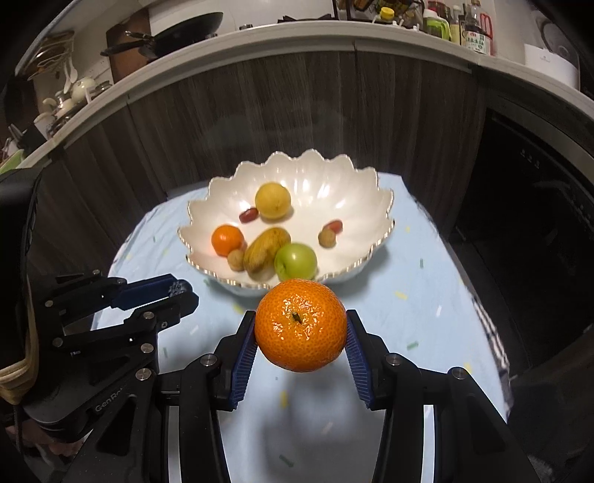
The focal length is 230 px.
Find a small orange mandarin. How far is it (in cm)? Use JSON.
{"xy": [300, 329], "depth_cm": 9.2}
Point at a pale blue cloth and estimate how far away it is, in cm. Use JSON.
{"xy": [312, 420], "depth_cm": 17.0}
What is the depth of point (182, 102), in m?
0.415
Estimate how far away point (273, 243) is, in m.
0.263
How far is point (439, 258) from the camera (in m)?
0.265
